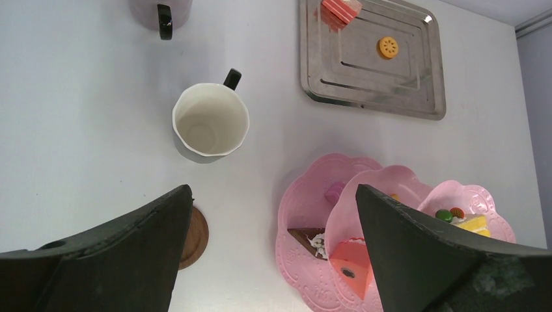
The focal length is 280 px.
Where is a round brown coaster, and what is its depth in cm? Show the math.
Location: (198, 232)
Edges: (190, 265), (202, 215)
Size in pixels = √((202 − 190)² + (265 − 215)²) = 51 px
Real size ≈ 6.7 cm
Distance from the camera = focal length × real size ÷ size in pixels = 280 × 6.7 ÷ 51 = 36.8 cm
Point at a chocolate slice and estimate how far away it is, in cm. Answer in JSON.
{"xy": [309, 236], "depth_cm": 42.5}
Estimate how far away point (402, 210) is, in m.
0.102
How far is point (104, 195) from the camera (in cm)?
35.2
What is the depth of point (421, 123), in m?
0.580
